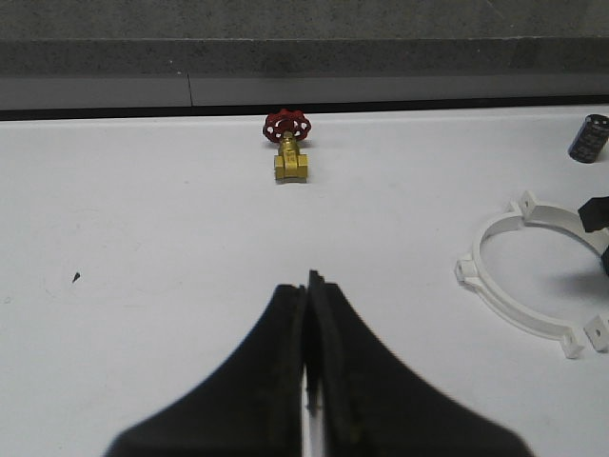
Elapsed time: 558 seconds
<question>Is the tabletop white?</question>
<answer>Yes, it is white.</answer>
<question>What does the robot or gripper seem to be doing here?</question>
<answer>It seems to be working over a white table with a few parts on it, perhaps about to handle one of them.</answer>
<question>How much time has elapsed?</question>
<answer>The elapsed time is 558 seconds.</answer>
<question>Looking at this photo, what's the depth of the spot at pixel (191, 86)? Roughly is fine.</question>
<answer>534 mm</answer>
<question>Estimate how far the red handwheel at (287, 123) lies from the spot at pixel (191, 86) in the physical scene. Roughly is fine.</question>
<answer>125 mm</answer>
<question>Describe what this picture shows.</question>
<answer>A dark gripper reaches over a white tabletop holding a brass valve with a red handle, a white ring-shaped part at the right, and some black objects near the right edge.</answer>
